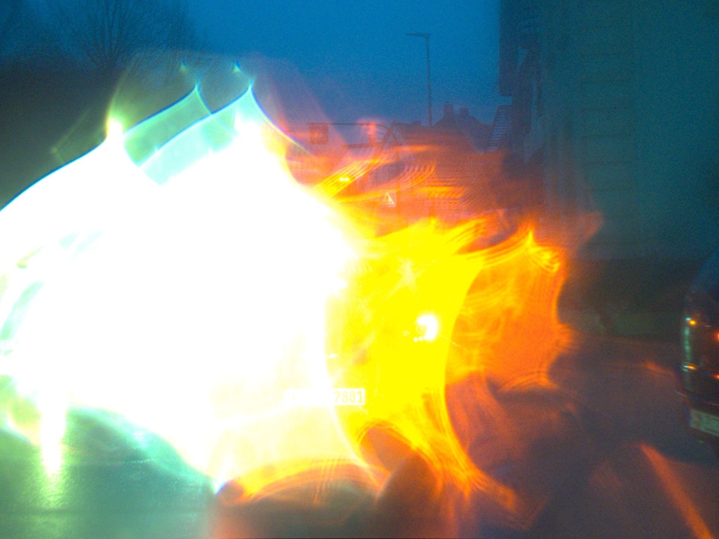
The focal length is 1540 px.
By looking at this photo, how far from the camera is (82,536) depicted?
793cm

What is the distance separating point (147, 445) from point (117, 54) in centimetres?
4385

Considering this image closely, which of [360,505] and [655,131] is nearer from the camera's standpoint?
[360,505]

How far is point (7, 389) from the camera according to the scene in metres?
17.1

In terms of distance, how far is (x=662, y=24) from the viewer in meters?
21.5

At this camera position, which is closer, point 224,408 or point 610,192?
point 224,408

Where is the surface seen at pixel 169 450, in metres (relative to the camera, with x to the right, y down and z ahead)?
(-1.18, 1.12, 9.53)

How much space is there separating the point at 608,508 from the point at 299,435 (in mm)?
2070

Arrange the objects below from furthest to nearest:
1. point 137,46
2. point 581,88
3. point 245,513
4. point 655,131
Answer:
1. point 137,46
2. point 581,88
3. point 655,131
4. point 245,513

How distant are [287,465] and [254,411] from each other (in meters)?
0.40

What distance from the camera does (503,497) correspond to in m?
9.12

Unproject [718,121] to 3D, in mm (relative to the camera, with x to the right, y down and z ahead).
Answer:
(4985, -2051, 21437)

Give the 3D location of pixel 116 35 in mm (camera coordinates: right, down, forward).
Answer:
(-8165, -7790, 51562)

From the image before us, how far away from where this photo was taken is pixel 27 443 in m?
17.1

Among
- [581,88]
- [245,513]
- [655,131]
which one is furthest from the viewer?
[581,88]

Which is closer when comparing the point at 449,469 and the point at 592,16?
the point at 449,469

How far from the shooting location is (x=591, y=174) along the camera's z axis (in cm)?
2308

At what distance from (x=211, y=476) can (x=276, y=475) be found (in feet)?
1.46

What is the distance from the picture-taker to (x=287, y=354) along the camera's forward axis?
970 centimetres

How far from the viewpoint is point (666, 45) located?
70.3 ft

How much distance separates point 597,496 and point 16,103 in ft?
103

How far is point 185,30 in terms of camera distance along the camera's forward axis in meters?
51.8

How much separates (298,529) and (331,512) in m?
0.25
